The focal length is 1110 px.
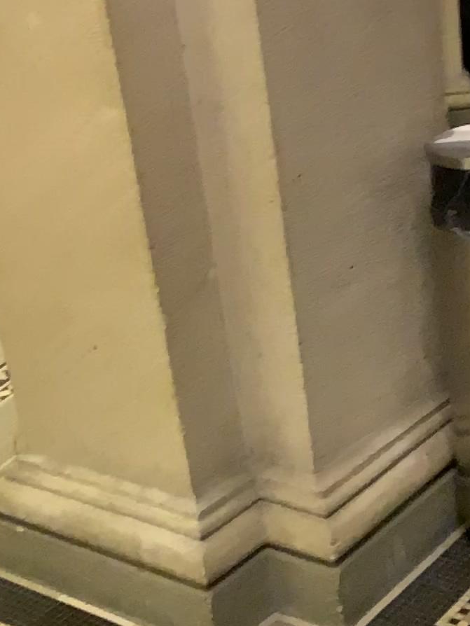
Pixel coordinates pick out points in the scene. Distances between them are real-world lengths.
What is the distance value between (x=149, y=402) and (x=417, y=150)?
0.80 meters

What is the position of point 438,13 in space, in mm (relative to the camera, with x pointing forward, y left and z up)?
(2429, -441, 648)

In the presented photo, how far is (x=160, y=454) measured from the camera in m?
2.24

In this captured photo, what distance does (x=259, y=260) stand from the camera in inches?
85.5

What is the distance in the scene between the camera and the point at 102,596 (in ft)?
7.87

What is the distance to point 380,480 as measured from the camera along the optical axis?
237 centimetres

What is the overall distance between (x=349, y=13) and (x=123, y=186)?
57 cm

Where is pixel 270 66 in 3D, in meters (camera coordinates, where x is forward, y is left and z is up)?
(2.04, -0.06, 0.45)

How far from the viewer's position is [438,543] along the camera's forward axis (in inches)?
97.2

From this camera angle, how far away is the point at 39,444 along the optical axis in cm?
254

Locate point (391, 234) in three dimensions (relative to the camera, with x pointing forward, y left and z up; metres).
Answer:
(2.39, -0.34, 0.17)

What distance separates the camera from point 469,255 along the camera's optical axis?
7.32ft

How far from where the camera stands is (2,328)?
2469mm

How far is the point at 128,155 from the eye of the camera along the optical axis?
2.05 metres
